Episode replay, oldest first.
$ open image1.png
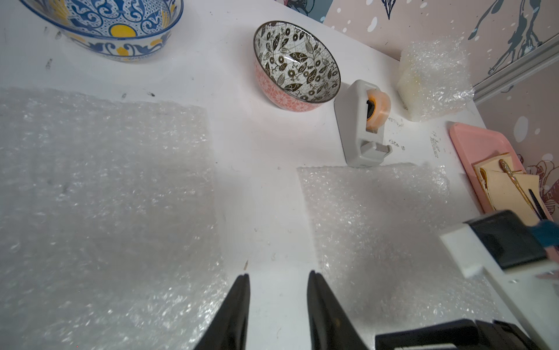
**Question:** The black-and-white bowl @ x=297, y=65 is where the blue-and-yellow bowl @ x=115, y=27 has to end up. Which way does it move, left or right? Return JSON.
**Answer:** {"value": "right"}

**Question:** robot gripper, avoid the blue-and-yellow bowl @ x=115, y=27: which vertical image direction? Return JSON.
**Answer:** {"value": "down"}

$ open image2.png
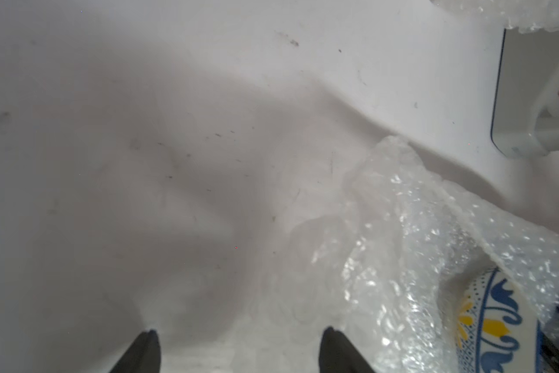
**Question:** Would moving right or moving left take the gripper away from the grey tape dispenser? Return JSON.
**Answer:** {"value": "left"}

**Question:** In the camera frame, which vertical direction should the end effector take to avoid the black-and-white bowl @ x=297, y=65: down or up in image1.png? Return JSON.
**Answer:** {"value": "down"}

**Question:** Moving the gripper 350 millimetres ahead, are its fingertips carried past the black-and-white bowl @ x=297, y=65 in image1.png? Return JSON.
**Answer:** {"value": true}

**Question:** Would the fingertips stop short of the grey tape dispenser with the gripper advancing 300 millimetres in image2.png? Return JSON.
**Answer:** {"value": false}

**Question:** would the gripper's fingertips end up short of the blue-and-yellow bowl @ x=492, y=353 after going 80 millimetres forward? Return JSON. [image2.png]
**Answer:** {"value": false}

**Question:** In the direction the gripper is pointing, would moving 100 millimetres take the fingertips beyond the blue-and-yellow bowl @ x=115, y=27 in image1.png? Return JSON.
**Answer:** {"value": false}

